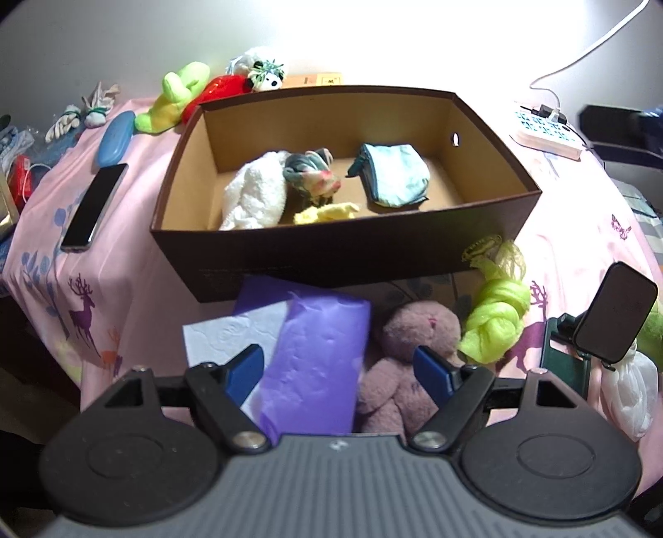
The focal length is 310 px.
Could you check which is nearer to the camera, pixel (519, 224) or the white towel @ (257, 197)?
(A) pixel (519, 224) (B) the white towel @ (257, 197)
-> (A)
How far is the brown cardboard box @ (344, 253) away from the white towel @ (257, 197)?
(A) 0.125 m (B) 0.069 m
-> (A)
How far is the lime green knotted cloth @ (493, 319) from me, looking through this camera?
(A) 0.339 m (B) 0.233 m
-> (B)
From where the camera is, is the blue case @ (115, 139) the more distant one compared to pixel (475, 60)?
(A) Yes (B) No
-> (B)
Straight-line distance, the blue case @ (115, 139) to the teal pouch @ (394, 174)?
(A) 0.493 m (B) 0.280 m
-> (A)
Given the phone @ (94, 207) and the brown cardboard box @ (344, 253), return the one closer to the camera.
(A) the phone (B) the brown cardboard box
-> (B)
